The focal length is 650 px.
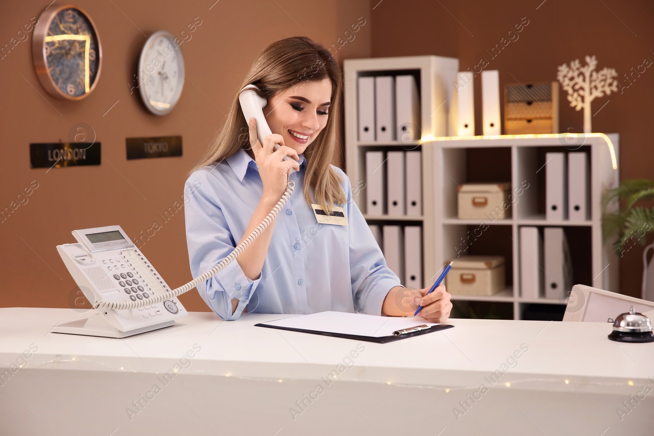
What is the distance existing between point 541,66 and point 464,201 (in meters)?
1.08

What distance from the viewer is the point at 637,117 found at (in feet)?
12.9

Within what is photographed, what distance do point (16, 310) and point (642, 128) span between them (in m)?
3.65

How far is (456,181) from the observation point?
405 cm

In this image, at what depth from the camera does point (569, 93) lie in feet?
12.9

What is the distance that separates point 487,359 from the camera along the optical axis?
1.00 m

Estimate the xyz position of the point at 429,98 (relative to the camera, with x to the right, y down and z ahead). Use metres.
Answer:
(0.60, -0.70, 3.84)

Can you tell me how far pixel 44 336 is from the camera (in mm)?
1214

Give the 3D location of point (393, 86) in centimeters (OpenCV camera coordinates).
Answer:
(40, -79, 393)

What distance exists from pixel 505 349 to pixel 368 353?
0.22 meters

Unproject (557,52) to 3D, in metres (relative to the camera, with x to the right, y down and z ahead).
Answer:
(1.44, -1.03, 4.09)

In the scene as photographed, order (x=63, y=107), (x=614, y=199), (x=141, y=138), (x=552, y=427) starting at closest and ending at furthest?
(x=552, y=427)
(x=63, y=107)
(x=141, y=138)
(x=614, y=199)

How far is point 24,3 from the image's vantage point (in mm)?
2066

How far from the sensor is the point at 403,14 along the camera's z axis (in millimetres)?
4445

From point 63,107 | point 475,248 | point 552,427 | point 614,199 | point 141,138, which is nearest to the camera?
point 552,427

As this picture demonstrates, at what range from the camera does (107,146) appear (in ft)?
8.02

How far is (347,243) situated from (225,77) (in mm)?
1672

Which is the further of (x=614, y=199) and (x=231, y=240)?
(x=614, y=199)

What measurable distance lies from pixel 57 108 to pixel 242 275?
1.20 meters

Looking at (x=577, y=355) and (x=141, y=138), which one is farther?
(x=141, y=138)

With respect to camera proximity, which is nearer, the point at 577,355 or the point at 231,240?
the point at 577,355

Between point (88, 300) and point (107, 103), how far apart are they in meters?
1.41

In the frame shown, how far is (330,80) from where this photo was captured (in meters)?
1.70
